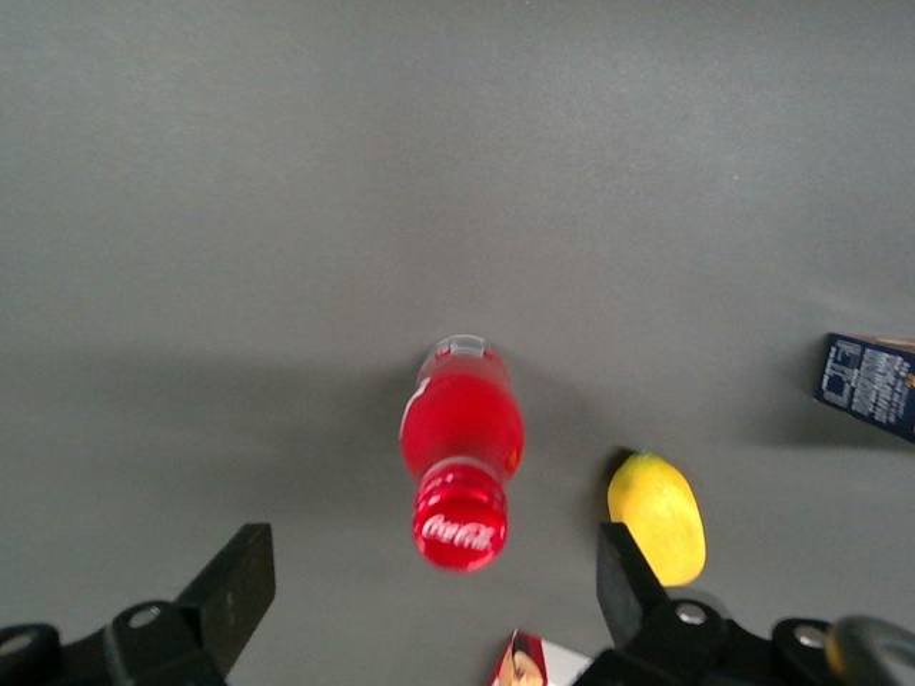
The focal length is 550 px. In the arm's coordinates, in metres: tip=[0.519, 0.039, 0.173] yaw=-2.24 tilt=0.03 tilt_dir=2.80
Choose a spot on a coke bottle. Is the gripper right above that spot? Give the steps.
Coke bottle: pixel (462, 428)
Going straight down, the gripper lands at: (429, 531)
Error right in the image ≈ 0.010 m
Error up in the image ≈ 0.015 m
Image right, in the arm's axes = (cos(yaw), sin(yaw)) = (cos(-2.24), sin(-2.24)) = (-0.620, -0.784)
Image up, in the arm's axes = (-sin(yaw), cos(yaw)) = (0.784, -0.620)
Move = error right × image right + error up × image up = 0.010 × (-0.620, -0.784) + 0.015 × (0.784, -0.620) = (0.006, -0.017) m
New position = tip + move = (0.519, 0.039) + (0.006, -0.017) = (0.525, 0.022) m
Length of the move = √(0.006² + (-0.017)²) = 0.018 m
Lined up (within 0.02 m)? 0.018 < 0.02, so yes
